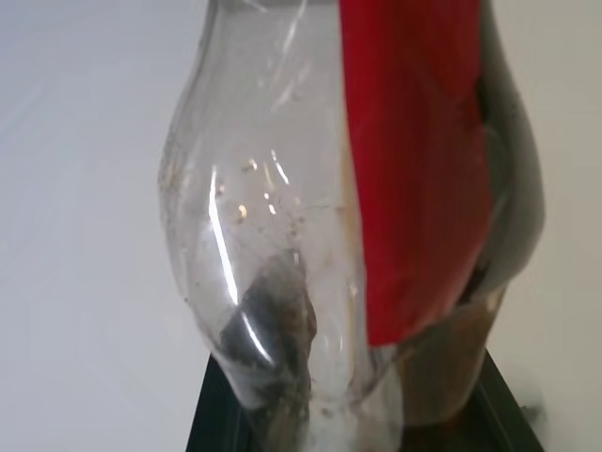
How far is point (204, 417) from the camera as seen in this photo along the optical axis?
0.064 meters

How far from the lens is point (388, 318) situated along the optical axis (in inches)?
3.18

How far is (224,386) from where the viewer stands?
0.213ft

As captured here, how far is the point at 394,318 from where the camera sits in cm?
8.4

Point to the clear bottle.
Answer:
(273, 217)

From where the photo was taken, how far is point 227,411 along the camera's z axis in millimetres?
64
